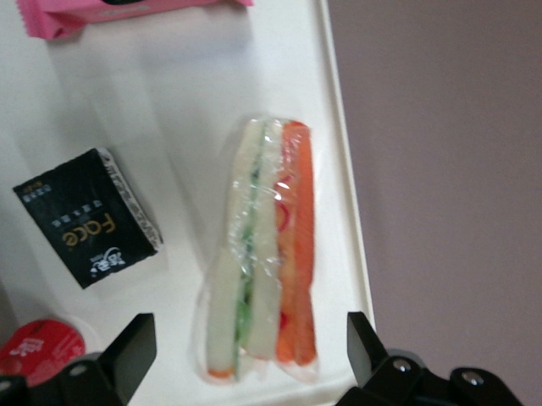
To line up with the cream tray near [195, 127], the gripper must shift left.
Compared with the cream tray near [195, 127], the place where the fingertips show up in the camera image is lower.
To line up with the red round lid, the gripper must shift left.
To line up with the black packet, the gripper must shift left.
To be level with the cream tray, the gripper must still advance 7 cm.
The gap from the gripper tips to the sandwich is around 3 cm.
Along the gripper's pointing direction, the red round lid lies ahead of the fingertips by 4 cm.
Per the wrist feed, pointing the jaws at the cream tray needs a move up.
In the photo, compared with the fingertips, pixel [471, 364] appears lower.
